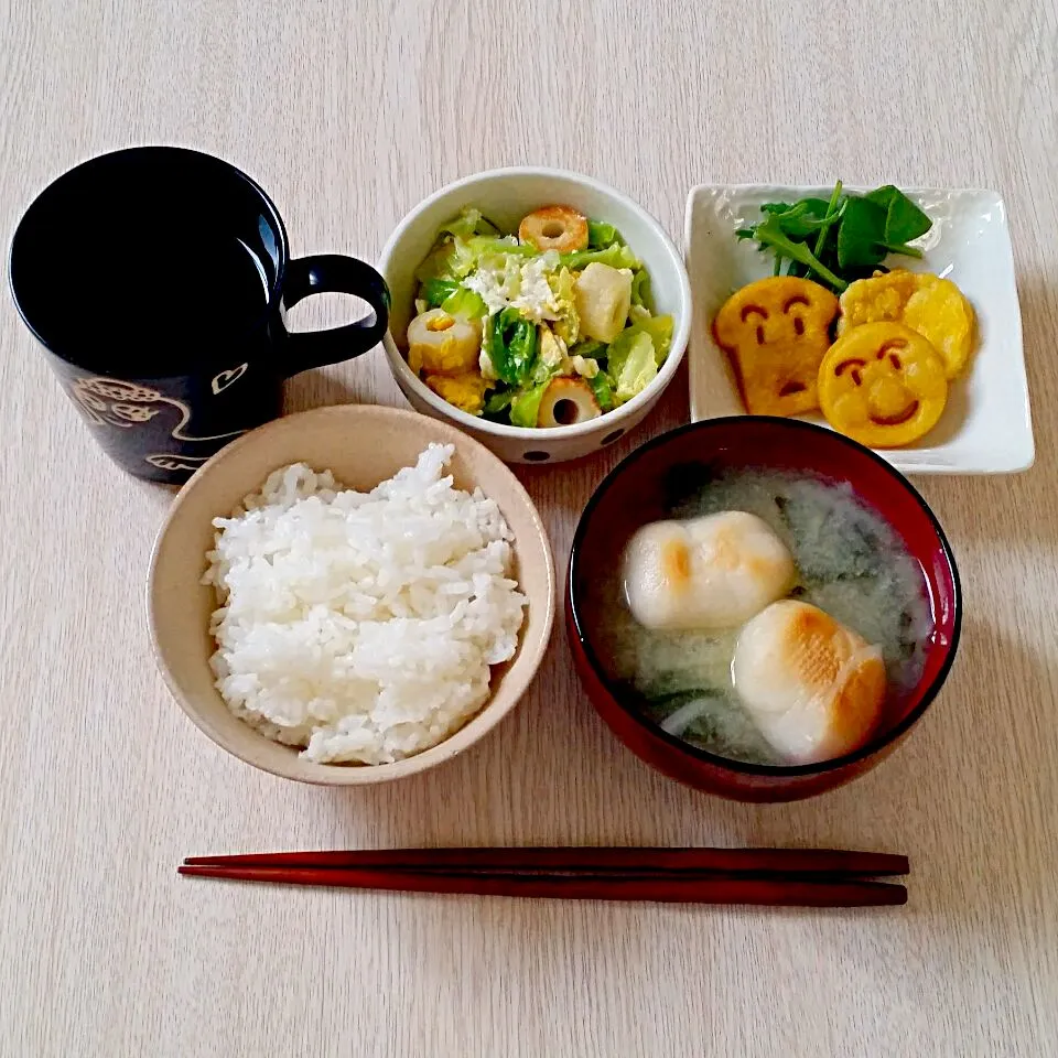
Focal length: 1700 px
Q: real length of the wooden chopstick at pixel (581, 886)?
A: Around 8.3 inches long.
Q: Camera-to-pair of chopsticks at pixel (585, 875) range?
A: Somewhere near 19.5 inches.
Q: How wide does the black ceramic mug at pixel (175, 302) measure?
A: The black ceramic mug at pixel (175, 302): about 3.5 inches.
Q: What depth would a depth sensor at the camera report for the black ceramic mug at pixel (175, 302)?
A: I'd say 19.4 inches.
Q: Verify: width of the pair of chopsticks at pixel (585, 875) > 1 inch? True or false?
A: False
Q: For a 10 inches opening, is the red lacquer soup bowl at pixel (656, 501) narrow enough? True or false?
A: True
